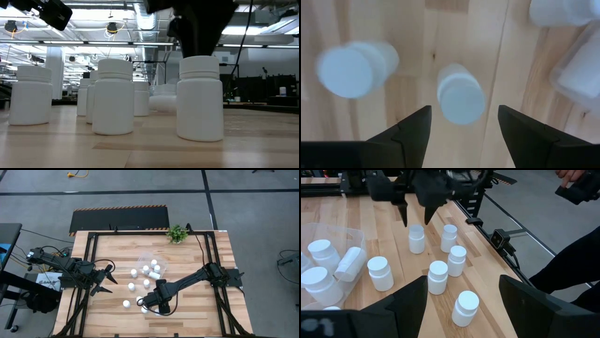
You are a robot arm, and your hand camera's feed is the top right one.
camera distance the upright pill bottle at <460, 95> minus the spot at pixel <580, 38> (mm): -63
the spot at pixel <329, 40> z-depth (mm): 158
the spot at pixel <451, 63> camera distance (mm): 178
